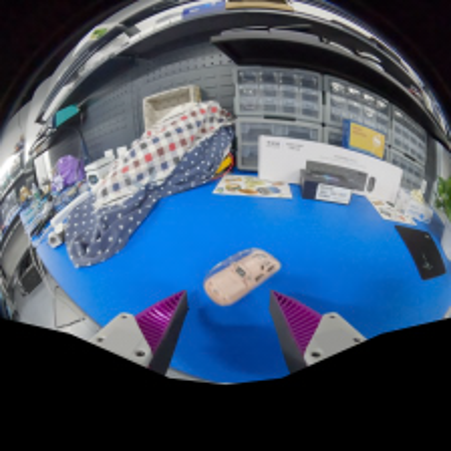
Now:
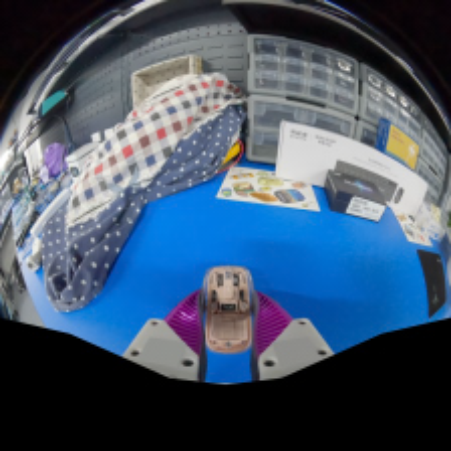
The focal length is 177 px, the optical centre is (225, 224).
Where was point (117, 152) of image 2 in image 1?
[140, 157]
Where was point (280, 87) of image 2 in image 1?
[259, 109]
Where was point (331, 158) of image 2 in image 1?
[301, 159]
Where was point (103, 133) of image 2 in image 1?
[116, 151]
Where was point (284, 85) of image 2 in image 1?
[262, 107]
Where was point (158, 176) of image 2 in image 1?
[169, 177]
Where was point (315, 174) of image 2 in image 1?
[289, 174]
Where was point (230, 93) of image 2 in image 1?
[222, 117]
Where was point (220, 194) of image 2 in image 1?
[215, 191]
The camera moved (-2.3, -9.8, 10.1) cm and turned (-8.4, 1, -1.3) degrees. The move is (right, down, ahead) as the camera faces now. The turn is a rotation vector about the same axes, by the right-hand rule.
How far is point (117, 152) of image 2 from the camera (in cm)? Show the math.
Same point in image 1: (140, 157)
Lens distortion: too large to triangulate
Estimated depth ≈ 25.6 cm
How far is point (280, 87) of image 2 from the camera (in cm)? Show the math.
Same point in image 1: (259, 109)
Lens distortion: too large to triangulate
Estimated depth ≈ 30.6 cm
